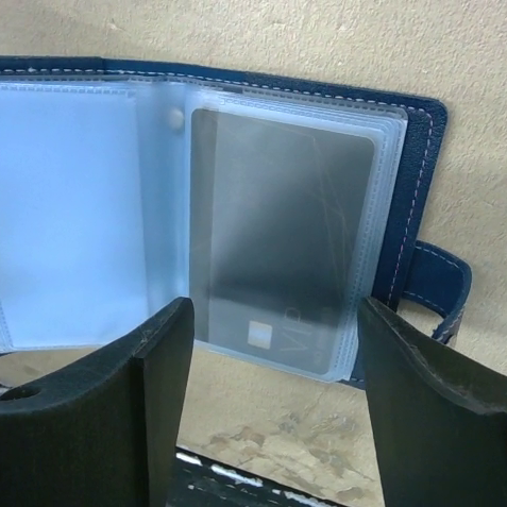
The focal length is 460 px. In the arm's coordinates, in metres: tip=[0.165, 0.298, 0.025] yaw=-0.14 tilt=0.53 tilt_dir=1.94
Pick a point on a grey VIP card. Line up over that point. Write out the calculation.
Grey VIP card: pixel (282, 174)
Where the gripper would land: (282, 292)
Offset right in the image ≈ 0.000 m
Offset up in the image ≈ 0.040 m
Image right, in the arm's axes = (cos(yaw), sin(yaw)) = (cos(-0.14), sin(-0.14)) = (0.990, -0.140)
Image up, in the arm's axes = (-sin(yaw), cos(yaw)) = (0.140, 0.990)
Move = offset right · image right + offset up · image up = 0.000 · (0.990, -0.140) + 0.040 · (0.140, 0.990) = (0.006, 0.040) m
New position = tip + move = (0.165, 0.298) + (0.006, 0.040) = (0.171, 0.338) m
Distance to move = √(0.006² + 0.040²) = 0.040 m
Already lined up (within 0.02 m)? 0.040 ≥ 0.02, so no
